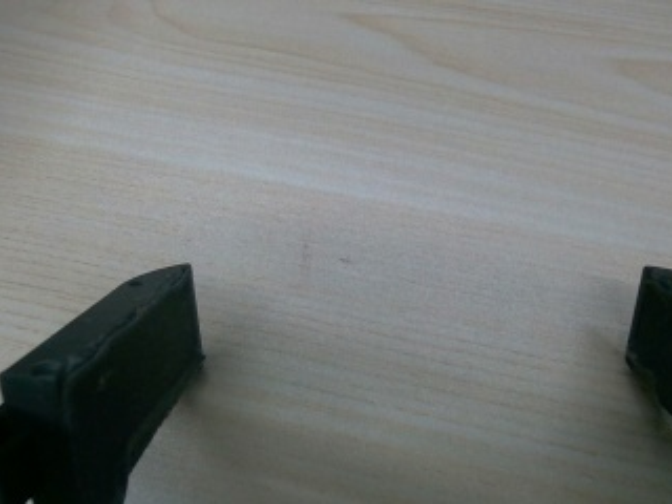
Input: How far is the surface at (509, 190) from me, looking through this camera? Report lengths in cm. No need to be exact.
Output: ~12 cm
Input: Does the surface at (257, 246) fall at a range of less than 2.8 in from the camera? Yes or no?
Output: no
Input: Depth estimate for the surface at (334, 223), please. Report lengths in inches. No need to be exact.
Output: ~5 in
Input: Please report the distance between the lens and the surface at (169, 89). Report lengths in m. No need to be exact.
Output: ~0.15 m
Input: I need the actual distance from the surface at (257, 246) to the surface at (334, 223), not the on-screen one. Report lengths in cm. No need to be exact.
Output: ~2 cm
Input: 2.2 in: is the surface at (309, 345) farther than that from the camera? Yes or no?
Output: yes
